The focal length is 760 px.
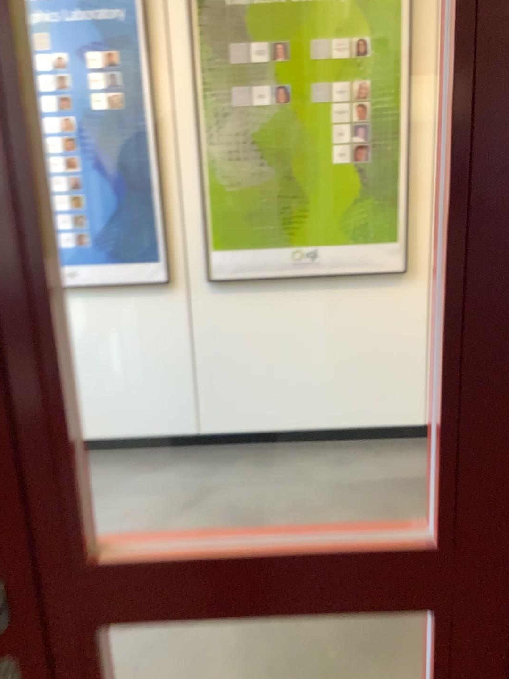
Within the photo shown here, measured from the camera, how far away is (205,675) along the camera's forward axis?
2221 millimetres

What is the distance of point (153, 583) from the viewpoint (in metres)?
0.88

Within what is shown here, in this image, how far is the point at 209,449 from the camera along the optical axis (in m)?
3.72

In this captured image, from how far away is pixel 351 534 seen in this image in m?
0.91

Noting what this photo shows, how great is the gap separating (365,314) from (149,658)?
1851 millimetres

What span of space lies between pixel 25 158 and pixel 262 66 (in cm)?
268

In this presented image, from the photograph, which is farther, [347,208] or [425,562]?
[347,208]

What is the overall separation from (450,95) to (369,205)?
106 inches

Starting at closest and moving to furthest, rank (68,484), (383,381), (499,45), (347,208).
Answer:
1. (499,45)
2. (68,484)
3. (347,208)
4. (383,381)

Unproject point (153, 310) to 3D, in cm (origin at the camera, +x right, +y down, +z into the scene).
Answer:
(-47, -13, 356)

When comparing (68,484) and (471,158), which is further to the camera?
(68,484)

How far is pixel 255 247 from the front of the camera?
11.1 feet

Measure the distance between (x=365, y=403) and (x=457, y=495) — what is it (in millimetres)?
2886

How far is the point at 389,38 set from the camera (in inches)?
125

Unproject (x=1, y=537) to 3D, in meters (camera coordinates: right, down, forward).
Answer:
(-0.29, 0.23, 0.87)

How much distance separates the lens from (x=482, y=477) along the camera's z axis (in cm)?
83

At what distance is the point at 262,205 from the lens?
3379 mm

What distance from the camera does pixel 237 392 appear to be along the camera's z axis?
368cm

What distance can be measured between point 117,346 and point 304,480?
1080 millimetres

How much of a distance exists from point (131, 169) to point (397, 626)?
2.17m

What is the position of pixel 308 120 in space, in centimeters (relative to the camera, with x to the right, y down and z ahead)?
(23, -94, 330)

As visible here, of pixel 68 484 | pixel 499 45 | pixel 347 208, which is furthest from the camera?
pixel 347 208
